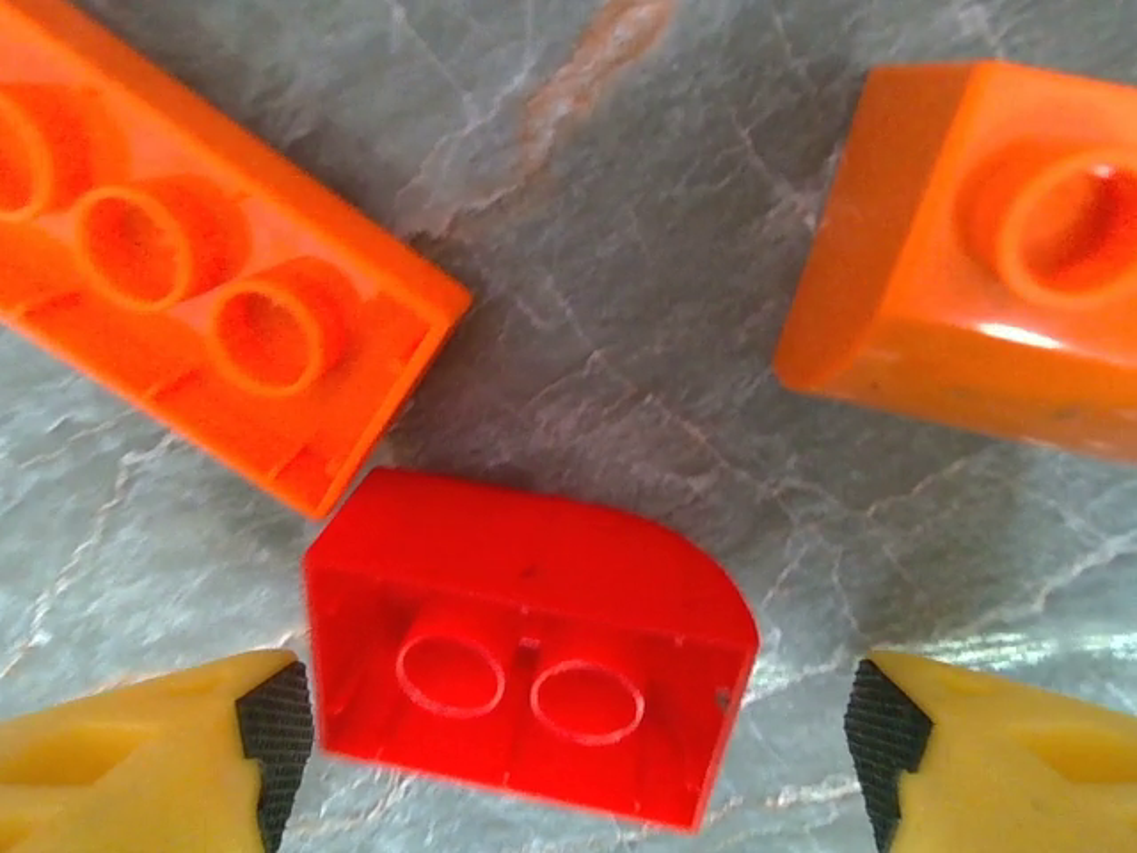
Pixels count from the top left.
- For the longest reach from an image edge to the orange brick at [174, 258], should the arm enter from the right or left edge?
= right
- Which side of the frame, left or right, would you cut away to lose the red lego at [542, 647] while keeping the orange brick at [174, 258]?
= right
